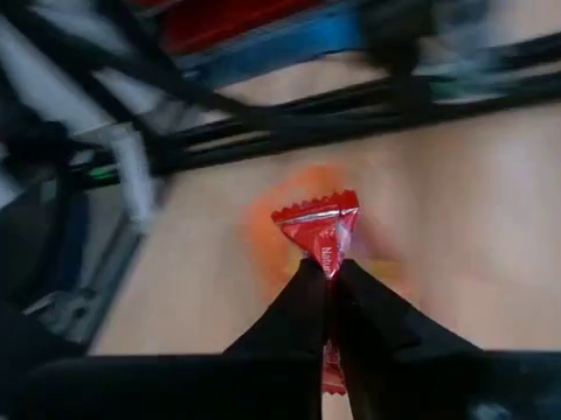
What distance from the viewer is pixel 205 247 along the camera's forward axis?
452mm

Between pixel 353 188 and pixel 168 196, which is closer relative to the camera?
pixel 353 188

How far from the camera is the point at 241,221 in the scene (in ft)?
1.46

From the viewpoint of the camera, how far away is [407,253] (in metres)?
0.31

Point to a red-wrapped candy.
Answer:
(317,233)

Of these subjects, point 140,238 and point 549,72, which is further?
point 140,238

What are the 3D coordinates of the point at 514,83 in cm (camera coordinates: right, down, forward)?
(21.2, -11.5, 33.4)

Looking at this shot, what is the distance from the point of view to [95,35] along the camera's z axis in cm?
42.5

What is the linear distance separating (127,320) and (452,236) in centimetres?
36.6

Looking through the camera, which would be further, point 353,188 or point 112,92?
point 112,92

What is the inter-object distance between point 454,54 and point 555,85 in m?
0.09

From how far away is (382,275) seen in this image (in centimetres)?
31.6

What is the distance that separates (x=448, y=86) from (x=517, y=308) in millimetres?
205

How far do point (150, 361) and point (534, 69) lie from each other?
41.0 centimetres

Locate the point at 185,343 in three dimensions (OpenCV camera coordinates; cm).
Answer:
(-9.5, 13.4, 38.5)

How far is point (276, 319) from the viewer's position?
0.07 metres

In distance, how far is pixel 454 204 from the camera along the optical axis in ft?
1.04

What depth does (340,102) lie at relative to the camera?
1.453 ft
